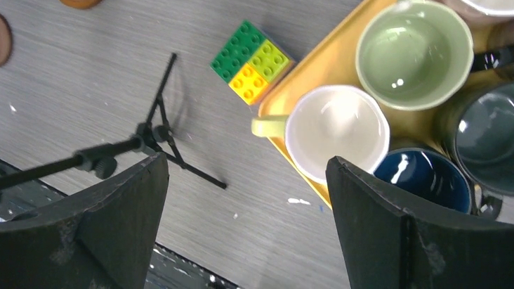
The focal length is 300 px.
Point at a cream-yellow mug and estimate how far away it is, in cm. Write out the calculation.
Location: (335, 124)
Endpoints: (291, 156), (381, 111)
Size in the image = √((381 - 291)² + (156 - 111)²) = 101 px
Physical size ≈ 8.1 cm
Depth = focal length × physical size / size in the image = 300 × 8.1 / 101 = 24.1 cm
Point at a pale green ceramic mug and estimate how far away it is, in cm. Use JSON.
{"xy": [414, 53], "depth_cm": 31.5}
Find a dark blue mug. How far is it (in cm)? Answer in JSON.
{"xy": [416, 169], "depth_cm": 33.1}
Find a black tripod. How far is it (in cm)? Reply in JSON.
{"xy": [89, 159], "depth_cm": 27.4}
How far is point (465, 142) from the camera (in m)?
0.316
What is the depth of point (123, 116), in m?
0.445
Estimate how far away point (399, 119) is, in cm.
33.3
